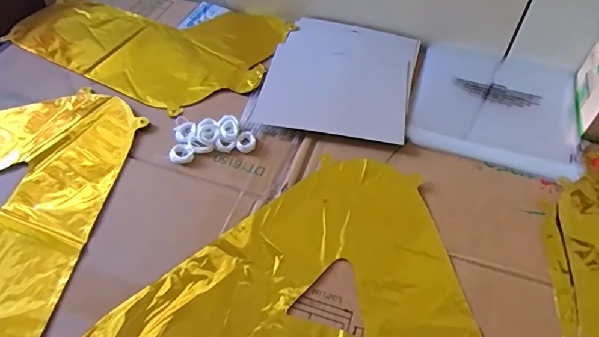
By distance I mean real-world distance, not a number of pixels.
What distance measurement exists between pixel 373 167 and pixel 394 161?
0.100 ft

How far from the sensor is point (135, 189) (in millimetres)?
518

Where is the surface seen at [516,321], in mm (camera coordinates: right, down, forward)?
(208, 145, 429)

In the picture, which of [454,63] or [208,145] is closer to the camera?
[208,145]

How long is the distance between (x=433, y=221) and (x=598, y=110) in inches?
10.10

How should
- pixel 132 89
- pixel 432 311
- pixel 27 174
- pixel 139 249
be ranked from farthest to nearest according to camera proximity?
pixel 132 89, pixel 27 174, pixel 139 249, pixel 432 311

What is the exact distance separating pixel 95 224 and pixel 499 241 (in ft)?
1.423

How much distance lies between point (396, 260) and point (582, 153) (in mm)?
288

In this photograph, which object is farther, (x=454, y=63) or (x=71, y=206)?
(x=454, y=63)

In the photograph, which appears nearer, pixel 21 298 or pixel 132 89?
pixel 21 298

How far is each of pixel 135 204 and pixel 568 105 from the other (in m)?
0.600

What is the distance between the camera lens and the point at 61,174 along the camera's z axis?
0.525 metres

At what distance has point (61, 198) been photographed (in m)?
0.510

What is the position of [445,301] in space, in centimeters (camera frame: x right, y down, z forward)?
(14.3, 12.9, 43.9)

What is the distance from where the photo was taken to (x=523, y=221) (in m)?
0.490

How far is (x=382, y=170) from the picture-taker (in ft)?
1.720

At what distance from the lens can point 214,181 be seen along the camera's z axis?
520mm

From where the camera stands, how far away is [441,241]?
18.72 inches

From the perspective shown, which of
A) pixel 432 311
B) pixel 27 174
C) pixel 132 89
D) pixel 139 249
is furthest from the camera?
pixel 132 89

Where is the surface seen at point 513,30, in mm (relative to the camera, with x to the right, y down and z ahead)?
(311, -199, 620)

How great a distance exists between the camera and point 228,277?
17.96 inches

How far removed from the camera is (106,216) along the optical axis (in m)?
0.500

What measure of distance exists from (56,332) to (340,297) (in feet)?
0.859
